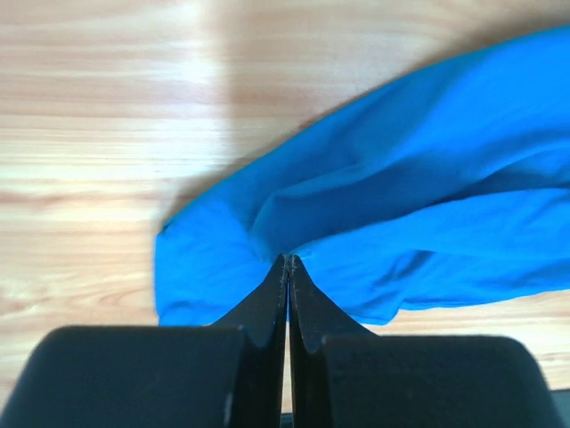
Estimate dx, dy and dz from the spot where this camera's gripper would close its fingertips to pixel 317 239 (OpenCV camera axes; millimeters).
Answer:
(18, -6, 67)

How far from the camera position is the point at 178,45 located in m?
0.17

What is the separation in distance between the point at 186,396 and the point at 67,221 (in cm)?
22.4

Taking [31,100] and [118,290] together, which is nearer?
[31,100]

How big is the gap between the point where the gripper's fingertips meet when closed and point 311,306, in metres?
0.06

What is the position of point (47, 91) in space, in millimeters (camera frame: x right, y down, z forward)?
(-123, -63, 174)

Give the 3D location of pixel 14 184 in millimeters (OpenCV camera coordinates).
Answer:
(-158, -19, 196)

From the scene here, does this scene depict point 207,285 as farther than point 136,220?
Yes

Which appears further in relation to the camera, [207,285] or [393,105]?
[207,285]

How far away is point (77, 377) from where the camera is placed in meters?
0.03

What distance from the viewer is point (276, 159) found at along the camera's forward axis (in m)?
0.20

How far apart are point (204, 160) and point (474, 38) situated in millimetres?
163

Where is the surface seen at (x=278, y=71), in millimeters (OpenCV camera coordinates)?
(-7, -76, 182)

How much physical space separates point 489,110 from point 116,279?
0.26 m

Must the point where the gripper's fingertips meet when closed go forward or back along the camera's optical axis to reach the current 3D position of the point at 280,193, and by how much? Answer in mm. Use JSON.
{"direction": "forward", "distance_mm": 58}

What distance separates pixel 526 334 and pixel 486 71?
0.28 m

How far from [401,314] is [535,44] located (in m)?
0.21

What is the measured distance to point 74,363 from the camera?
0.03m

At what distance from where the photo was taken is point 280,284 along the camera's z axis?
0.11m

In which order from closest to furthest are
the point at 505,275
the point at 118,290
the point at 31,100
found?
the point at 31,100 < the point at 118,290 < the point at 505,275

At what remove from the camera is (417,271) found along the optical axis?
0.840 feet

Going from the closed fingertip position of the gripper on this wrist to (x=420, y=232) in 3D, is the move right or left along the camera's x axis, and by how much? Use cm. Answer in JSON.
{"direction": "right", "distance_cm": 8.4}

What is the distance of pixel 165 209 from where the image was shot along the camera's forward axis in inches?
8.49

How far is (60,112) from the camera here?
0.18 metres

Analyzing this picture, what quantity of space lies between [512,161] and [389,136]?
0.258 ft

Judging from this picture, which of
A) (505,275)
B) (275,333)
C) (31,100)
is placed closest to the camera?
(275,333)

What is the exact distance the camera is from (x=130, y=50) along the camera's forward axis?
169 mm
